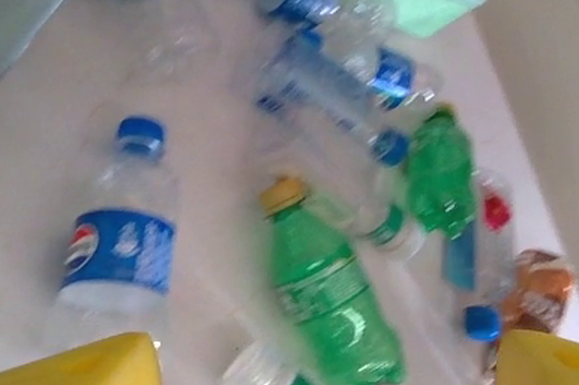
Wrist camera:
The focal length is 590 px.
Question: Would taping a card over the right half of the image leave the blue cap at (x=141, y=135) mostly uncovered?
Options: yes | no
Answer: yes

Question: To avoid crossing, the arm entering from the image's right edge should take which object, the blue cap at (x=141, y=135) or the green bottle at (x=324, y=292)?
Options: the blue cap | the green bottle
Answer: the green bottle

